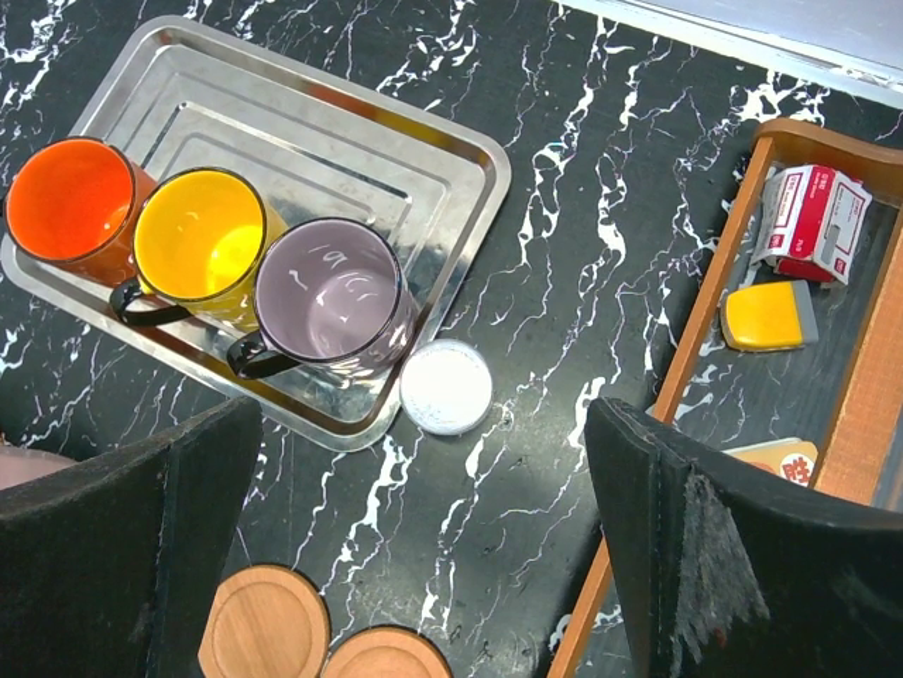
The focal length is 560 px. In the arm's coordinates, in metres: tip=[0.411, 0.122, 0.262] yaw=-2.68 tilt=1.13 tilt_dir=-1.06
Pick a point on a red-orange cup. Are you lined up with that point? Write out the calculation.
Red-orange cup: pixel (76, 197)
Where the gripper would land if lowered vertically: (472, 452)
Error right in the image ≈ -0.276 m
Error up in the image ≈ 0.179 m
Image right, in the arm's axes = (cos(yaw), sin(yaw)) = (cos(-2.68), sin(-2.68)) = (-0.895, -0.445)
Image up, in the arm's axes = (-sin(yaw), cos(yaw)) = (0.445, -0.895)
Move = error right × image right + error up × image up = -0.276 × (-0.895, -0.445) + 0.179 × (0.445, -0.895) = (0.327, -0.037) m
New position = tip + move = (0.411, 0.122) + (0.327, -0.037) = (0.738, 0.085) m
Distance to move = √(0.327² + (-0.037)²) = 0.329 m
Lined up (within 0.02 m)? 0.329 ≥ 0.02, so no
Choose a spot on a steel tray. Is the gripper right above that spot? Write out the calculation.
Steel tray: pixel (189, 98)
Where the gripper would land if lowered vertically: (472, 452)
Error right in the image ≈ -0.230 m
Error up in the image ≈ 0.291 m
Image right, in the arm's axes = (cos(yaw), sin(yaw)) = (cos(-2.68), sin(-2.68)) = (-0.895, -0.445)
Image up, in the arm's axes = (-sin(yaw), cos(yaw)) = (0.445, -0.895)
Move = error right × image right + error up × image up = -0.230 × (-0.895, -0.445) + 0.291 × (0.445, -0.895) = (0.335, -0.158) m
New position = tip + move = (0.411, 0.122) + (0.335, -0.158) = (0.746, -0.036) m
Distance to move = √(0.335² + (-0.158)²) = 0.370 m
Lined up (within 0.02 m)? 0.370 ≥ 0.02, so no
